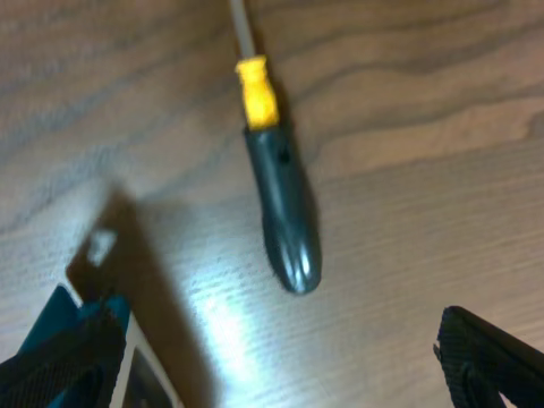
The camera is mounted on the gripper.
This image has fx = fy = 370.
> what depth is the spot at pixel 125,90 at
In centimeters, please.
13.4 cm.
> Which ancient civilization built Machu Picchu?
The Inca
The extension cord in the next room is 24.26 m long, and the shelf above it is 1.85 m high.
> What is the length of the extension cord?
24.26 m
> Tell me if the spot at pixel 282,116 is beyond 30 cm from the camera.
No.
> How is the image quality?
Slightly blurry, with a bright glare spot
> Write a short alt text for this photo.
A gripper's view of a hand tool lying on a wooden surface.
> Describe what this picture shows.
A screwdriver with a black and yellow handle lies on a brown wood-grain surface, with dark gripper fingers at the lower corners and part of a blue and white object at the lower left.
